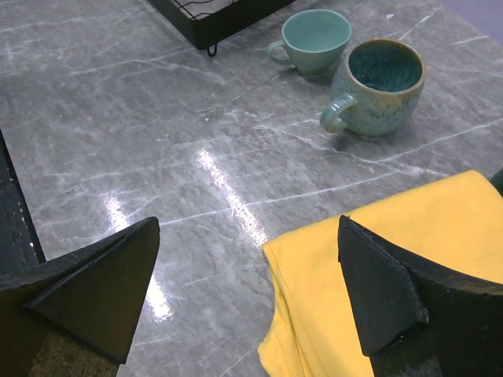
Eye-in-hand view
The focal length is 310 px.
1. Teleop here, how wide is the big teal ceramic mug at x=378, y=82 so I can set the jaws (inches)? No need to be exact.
4 in
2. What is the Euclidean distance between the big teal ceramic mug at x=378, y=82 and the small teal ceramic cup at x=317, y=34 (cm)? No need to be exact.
12 cm
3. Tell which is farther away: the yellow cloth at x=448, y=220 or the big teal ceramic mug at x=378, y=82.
The big teal ceramic mug
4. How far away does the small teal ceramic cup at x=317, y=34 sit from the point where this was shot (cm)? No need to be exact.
45 cm
